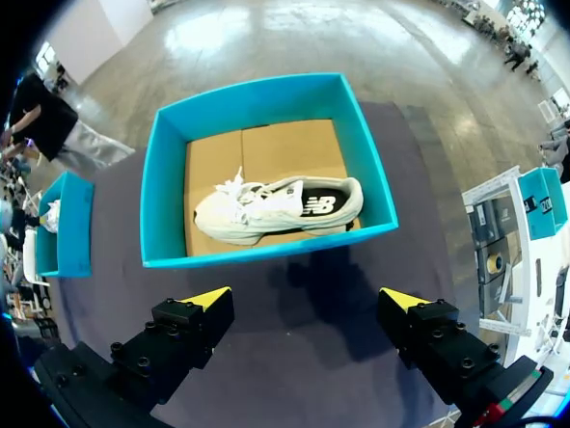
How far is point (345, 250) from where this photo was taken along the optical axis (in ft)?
1.209

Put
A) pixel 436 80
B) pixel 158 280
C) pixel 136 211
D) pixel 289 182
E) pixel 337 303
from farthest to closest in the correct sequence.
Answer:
pixel 436 80
pixel 136 211
pixel 158 280
pixel 337 303
pixel 289 182

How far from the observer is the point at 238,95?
1.093 ft

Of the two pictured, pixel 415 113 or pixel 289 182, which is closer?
pixel 289 182

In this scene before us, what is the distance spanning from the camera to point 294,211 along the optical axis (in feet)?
0.876

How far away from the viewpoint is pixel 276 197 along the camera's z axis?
0.286 m

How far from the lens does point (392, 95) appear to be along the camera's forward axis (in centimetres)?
140.0

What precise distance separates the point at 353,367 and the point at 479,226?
976 mm

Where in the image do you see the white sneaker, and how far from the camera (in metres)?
(275, 207), 0.275 metres

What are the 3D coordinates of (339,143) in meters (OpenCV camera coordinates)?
(0.114, -0.155, 0.410)

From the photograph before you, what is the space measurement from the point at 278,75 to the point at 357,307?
184.0 centimetres

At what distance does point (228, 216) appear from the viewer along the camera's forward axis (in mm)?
319

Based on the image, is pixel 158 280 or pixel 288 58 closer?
pixel 158 280

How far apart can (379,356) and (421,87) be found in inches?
90.62

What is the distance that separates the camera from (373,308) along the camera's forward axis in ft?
1.109

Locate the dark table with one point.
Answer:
(303, 367)

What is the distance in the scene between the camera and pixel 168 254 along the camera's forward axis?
31.4cm

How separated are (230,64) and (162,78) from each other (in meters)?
0.910

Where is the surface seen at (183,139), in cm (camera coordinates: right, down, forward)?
(-24.5, -17.7, 41.9)
